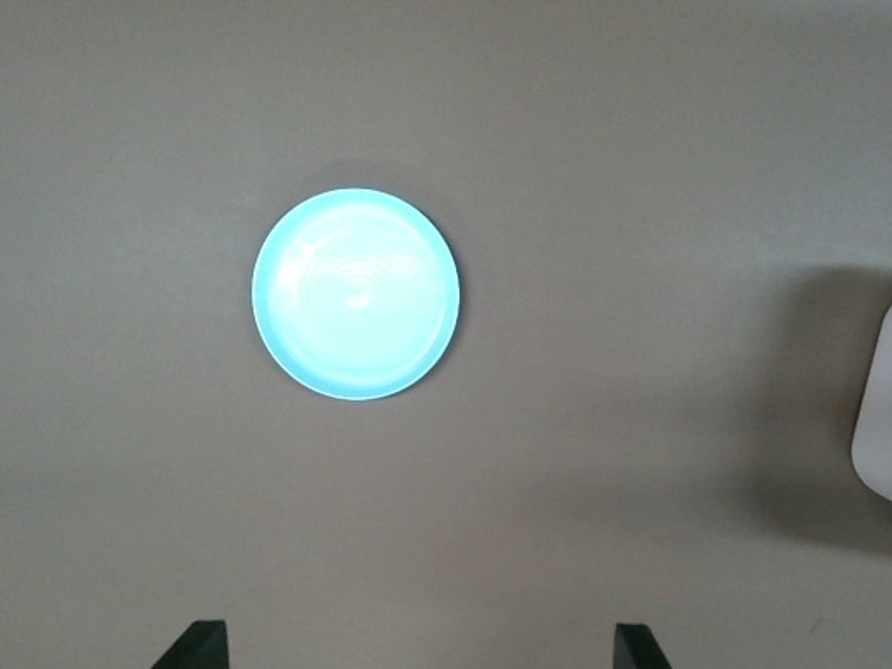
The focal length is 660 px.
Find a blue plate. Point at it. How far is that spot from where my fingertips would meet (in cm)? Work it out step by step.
Where the fingertips would meet: pixel (420, 660), depth ≈ 16.4 cm
Blue plate: pixel (357, 296), depth ≈ 59.0 cm
Ahead = object depth - fingertip depth = 59.0 - 16.4 = 42.6 cm
Right of the fingertips ≈ -8.3 cm
Down from the fingertips ≈ -16.7 cm
Straight-line distance = sqrt(ahead^2 + right^2 + down^2) = sqrt(42.6^2 + (-8.3)^2 + (-16.7)^2) = 46.5 cm
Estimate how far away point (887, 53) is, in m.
0.550
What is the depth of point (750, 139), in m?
0.564
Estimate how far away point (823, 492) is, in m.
0.609
